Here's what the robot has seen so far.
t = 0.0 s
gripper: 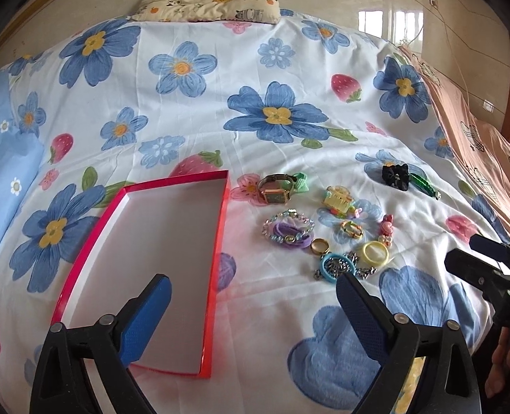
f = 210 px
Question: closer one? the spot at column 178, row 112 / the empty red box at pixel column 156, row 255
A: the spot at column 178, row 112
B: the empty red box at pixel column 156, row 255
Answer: B

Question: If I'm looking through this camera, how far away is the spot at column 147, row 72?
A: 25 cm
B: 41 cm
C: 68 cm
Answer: B

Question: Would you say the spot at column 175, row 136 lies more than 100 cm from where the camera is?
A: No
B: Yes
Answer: A

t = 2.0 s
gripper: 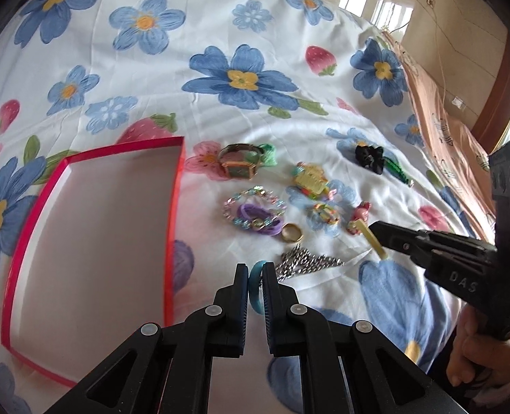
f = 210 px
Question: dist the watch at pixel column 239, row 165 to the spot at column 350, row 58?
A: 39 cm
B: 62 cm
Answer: B

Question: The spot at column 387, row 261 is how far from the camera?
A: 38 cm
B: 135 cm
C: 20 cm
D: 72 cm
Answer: C

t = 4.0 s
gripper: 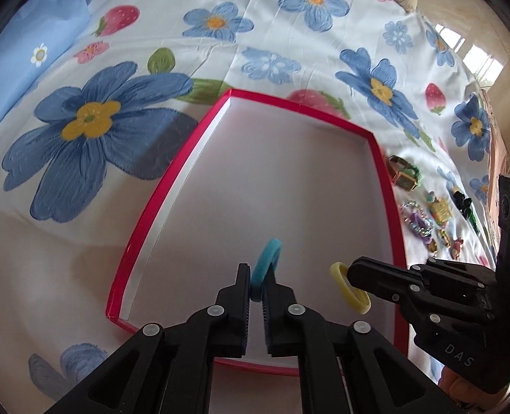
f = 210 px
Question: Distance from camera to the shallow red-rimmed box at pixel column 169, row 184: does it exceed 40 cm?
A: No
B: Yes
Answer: A

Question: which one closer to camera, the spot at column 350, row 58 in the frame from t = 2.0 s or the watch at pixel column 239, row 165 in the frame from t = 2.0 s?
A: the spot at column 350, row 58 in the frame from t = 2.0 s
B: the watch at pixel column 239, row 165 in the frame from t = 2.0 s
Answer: B

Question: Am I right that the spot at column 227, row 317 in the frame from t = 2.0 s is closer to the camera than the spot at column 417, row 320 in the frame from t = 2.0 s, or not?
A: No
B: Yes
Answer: B

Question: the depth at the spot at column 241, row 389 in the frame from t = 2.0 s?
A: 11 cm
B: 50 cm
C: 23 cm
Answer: A

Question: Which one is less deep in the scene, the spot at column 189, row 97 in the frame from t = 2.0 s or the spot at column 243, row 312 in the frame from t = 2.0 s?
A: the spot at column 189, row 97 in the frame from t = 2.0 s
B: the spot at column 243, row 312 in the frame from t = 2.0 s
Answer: B

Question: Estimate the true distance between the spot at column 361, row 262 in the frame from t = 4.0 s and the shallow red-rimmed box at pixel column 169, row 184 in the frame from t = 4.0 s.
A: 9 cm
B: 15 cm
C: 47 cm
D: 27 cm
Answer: B

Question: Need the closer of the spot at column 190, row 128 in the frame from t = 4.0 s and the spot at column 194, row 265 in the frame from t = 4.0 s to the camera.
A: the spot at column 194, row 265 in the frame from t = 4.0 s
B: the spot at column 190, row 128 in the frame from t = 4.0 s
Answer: A

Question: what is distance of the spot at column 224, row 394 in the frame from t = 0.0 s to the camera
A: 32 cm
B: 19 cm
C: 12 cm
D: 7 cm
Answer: C

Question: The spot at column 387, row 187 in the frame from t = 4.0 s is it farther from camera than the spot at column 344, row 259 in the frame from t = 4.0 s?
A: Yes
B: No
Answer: A

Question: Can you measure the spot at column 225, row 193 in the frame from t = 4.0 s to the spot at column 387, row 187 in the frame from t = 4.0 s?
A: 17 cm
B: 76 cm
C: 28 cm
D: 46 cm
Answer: A

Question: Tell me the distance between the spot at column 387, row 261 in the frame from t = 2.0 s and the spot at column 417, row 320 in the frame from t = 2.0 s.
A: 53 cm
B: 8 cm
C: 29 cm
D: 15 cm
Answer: B

